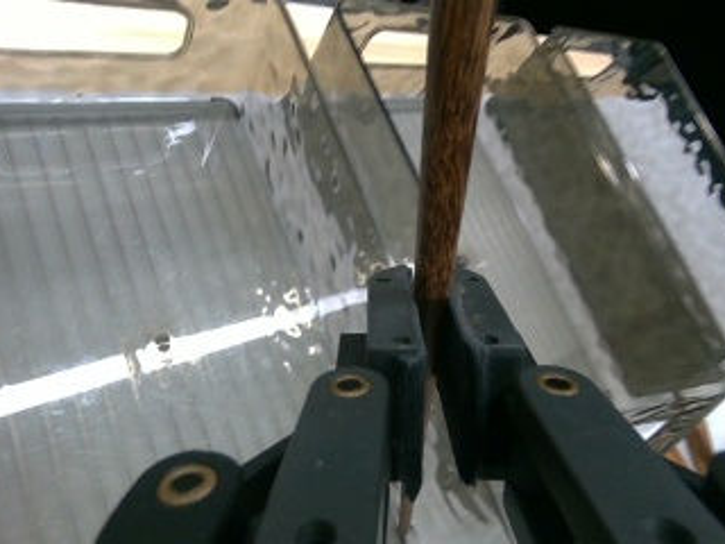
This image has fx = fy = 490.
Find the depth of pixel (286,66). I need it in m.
0.230 meters
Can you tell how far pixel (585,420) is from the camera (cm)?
6.0 centimeters
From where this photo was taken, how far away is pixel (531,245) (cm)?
35.3 centimeters
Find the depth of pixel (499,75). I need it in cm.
36.1 centimeters
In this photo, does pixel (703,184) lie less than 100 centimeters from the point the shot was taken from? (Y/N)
Y
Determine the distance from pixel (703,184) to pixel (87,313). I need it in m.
0.460 meters
